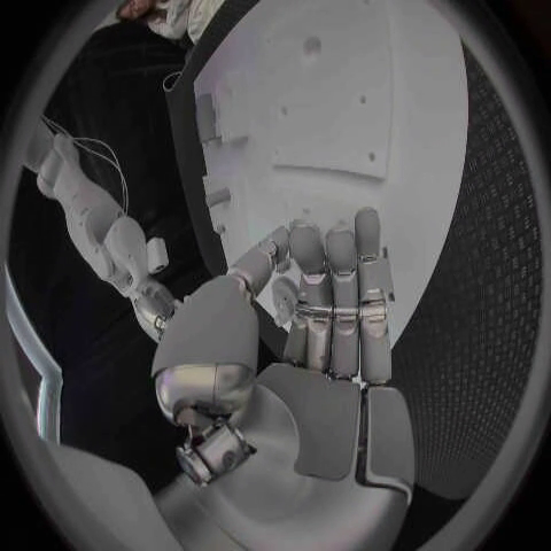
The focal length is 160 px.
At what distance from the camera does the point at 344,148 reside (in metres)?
0.089

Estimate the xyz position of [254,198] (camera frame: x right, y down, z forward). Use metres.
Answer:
(-0.032, -0.082, 0.196)

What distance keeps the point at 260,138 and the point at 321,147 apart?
0.270 feet

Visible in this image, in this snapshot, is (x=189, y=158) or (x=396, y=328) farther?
(x=189, y=158)

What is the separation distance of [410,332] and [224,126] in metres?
0.274

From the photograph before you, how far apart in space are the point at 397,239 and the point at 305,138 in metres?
0.094

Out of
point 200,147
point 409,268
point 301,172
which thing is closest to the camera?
point 409,268

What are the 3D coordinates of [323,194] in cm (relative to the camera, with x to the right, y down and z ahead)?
(3.7, -5.3, 11.9)

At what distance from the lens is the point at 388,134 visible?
0.066m

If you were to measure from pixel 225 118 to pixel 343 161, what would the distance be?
153 mm

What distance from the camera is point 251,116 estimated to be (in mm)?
139

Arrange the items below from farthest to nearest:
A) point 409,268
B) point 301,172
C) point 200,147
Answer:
point 200,147 → point 301,172 → point 409,268

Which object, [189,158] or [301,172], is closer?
[301,172]

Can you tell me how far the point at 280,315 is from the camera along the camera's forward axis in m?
0.228

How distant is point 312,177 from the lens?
0.124m

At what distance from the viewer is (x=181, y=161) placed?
40.2 cm

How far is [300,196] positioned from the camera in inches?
5.25

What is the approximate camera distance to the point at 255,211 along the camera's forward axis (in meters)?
0.207

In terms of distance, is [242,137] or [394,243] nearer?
[394,243]

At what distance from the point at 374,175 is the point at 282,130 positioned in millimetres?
85

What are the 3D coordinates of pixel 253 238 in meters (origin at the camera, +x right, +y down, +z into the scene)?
(-0.039, -0.047, 0.239)

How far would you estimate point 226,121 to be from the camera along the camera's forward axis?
14.8 centimetres

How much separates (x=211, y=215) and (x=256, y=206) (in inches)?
6.41
